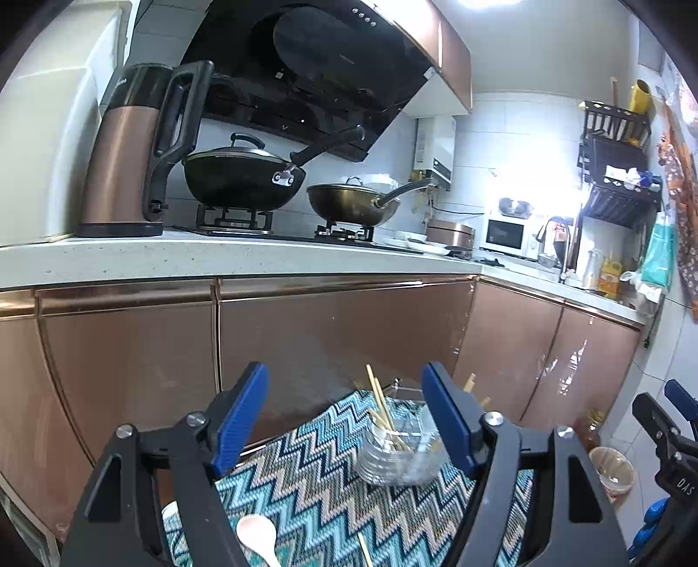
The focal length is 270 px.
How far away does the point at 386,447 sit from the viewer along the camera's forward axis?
33.9 centimetres

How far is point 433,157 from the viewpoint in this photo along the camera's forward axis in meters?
1.416

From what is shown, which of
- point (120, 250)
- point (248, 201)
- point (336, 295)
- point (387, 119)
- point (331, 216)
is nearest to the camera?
point (120, 250)

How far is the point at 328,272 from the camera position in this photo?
0.459 meters

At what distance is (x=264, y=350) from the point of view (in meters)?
0.408

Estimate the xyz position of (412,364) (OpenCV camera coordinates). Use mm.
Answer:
(225, 237, 847)

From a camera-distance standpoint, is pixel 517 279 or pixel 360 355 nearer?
pixel 360 355

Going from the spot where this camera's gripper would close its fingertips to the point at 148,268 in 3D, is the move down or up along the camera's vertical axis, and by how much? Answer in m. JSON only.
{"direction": "up", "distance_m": 0.064}

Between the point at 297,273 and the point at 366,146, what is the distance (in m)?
0.938

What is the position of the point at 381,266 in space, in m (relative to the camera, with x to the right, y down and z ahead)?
(0.078, -0.058, 0.564)

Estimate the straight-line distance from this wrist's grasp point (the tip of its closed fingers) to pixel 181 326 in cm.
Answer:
27.1

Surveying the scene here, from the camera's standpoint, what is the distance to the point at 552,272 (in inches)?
50.12

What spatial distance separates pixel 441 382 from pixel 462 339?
4.121 ft

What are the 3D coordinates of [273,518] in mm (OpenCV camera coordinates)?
(-97, 306, 257)

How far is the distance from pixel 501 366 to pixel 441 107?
1.408m

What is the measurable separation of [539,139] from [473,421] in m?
2.036

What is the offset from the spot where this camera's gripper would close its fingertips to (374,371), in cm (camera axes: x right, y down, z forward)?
(7.6, 16.8, 54.2)

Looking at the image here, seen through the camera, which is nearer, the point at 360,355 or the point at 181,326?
the point at 181,326

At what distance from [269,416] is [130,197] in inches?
17.14

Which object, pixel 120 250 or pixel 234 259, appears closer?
pixel 120 250

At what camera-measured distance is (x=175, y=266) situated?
0.273 meters

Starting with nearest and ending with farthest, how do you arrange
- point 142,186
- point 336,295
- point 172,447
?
point 172,447 → point 142,186 → point 336,295

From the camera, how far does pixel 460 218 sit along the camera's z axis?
1.709m

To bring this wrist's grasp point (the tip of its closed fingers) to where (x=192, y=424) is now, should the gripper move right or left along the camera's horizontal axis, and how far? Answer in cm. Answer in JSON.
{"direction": "left", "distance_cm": 5.3}

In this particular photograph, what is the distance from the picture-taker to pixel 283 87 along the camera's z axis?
2.212 feet

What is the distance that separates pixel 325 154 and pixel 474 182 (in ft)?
3.818

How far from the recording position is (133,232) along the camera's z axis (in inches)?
10.35
